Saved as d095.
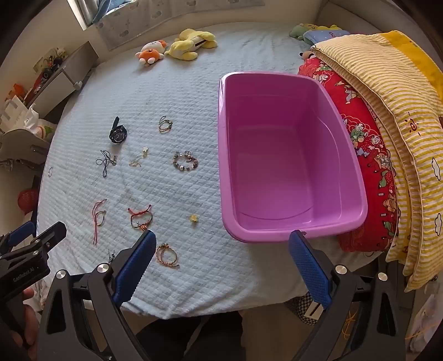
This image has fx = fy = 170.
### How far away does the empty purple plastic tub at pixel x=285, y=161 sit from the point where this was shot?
44.5 centimeters

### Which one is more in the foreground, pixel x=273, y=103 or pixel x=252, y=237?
pixel x=252, y=237

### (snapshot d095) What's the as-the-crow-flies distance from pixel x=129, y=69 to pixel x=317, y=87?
93.3 centimeters

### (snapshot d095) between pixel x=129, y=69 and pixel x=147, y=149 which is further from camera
pixel x=129, y=69

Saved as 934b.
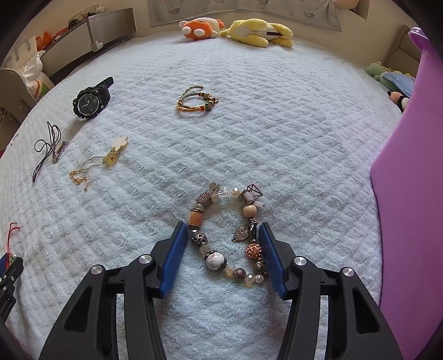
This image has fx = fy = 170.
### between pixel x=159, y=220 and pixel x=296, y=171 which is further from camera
pixel x=296, y=171

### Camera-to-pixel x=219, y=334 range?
7.5 centimeters

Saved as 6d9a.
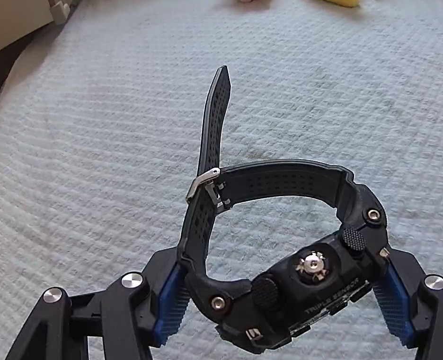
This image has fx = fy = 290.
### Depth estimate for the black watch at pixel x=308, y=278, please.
6.5 centimeters

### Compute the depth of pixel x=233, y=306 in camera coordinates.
7.1 centimeters

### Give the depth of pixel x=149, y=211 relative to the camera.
35.0 centimeters

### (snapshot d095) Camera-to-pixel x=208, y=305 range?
34.8 centimeters

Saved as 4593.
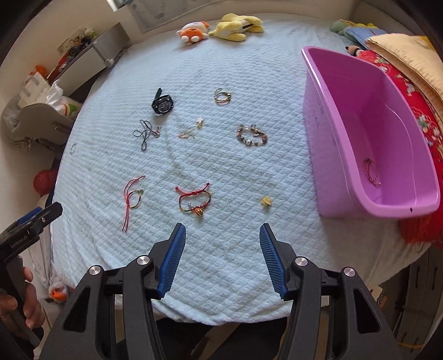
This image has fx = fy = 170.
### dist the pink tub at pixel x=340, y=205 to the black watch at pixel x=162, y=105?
50.5 centimeters

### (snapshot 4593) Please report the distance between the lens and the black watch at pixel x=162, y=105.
44.2 centimeters

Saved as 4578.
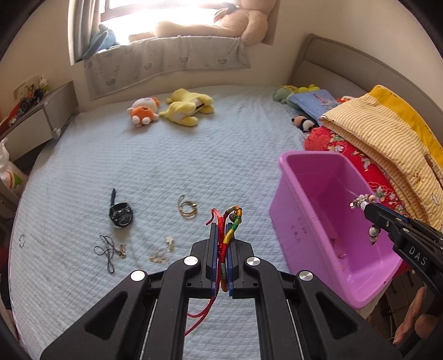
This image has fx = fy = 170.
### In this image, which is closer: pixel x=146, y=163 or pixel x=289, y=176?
pixel x=289, y=176

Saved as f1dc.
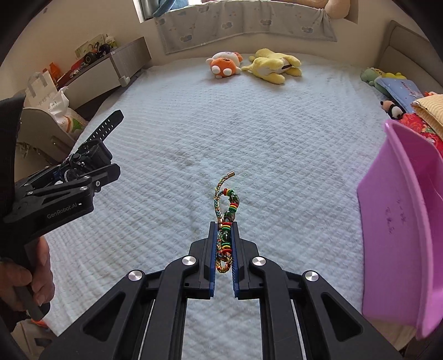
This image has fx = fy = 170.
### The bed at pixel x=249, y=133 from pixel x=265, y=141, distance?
5.0 centimeters

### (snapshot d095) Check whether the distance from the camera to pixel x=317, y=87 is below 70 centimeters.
yes

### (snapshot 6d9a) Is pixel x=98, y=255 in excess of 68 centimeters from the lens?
no

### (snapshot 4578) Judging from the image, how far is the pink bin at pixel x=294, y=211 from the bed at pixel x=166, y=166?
41.6 centimeters

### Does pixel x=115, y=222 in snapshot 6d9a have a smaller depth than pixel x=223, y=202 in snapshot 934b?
no

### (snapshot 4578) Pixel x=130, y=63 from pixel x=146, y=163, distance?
78.4 centimeters

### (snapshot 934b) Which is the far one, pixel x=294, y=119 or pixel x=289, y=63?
pixel x=289, y=63

